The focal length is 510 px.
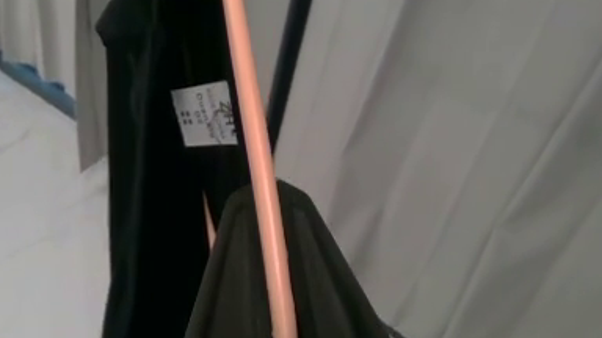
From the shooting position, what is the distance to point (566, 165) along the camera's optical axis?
1.142m

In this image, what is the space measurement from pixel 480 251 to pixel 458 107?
365mm

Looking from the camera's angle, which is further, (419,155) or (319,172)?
(319,172)

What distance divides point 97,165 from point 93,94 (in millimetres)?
302

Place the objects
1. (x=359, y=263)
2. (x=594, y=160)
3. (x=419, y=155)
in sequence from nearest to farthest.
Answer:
1. (x=594, y=160)
2. (x=419, y=155)
3. (x=359, y=263)

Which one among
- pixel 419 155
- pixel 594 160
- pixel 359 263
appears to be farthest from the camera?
pixel 359 263

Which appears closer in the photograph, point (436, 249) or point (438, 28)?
point (438, 28)

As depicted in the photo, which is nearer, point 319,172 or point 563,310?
point 563,310

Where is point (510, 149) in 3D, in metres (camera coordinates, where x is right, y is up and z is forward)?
(0.452, 0.040, 1.195)

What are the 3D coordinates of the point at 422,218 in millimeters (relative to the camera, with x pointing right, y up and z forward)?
(310, -131, 1376)

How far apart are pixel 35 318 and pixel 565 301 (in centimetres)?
130.9

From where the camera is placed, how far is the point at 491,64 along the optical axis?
1155 mm

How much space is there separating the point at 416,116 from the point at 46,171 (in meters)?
1.277

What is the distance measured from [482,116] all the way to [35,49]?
1838mm

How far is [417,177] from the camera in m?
1.344

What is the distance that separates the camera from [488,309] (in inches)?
51.71

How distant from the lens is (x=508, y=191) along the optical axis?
1232 millimetres

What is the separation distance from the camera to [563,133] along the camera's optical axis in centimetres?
111.6

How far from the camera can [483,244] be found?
4.282ft

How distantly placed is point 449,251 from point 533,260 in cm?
19.6

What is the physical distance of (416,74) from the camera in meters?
1.244

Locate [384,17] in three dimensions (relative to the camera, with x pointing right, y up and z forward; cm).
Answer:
(18.5, 34.3, 122.6)

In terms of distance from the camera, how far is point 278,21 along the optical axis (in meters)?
1.376
